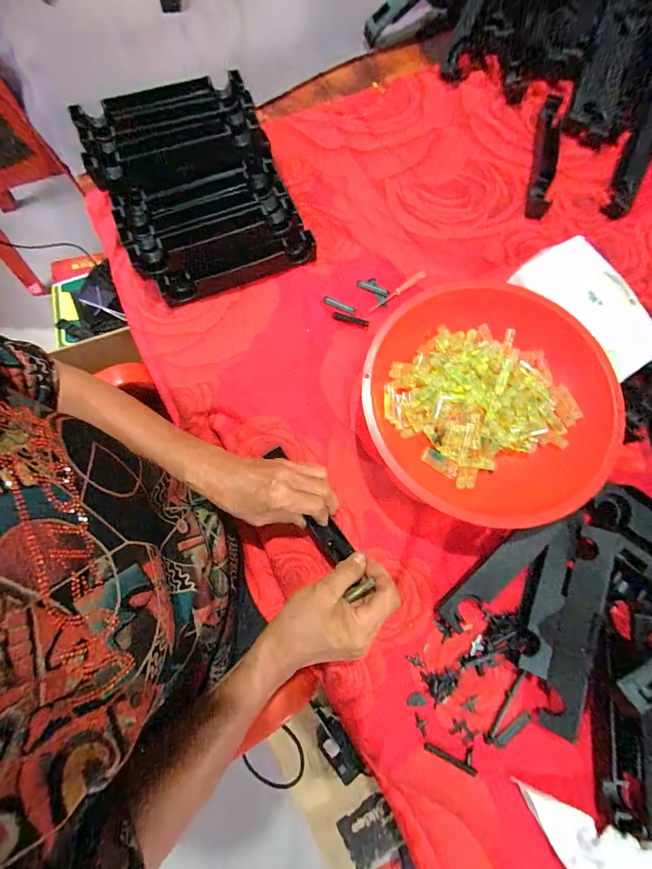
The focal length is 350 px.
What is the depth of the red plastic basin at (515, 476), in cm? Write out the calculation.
Edge pixels: (361, 406), (623, 406)
True size ≈ 27.9 cm
Size in the image = 623 - 361 = 262 px
Distance from the camera = focal length · true size / size in the image = 350 · 27.9 / 262 = 37.3 cm
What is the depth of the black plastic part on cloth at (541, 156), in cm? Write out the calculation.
Edge pixels: (554, 94), (536, 220)
True size ≈ 17.5 cm
Size in the image = √((554 - 536)² + (220 - 94)²) = 127 px
Distance from the camera = focal length · true size / size in the image = 350 · 17.5 / 127 = 48.2 cm
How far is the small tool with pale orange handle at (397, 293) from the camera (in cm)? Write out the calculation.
Edge pixels: (370, 311), (425, 273)
True size ≈ 8.5 cm
Size in the image = √((425 - 370)² + (311 - 273)²) = 67 px
Distance from the camera = focal length · true size / size in the image = 350 · 8.5 / 67 = 44.4 cm
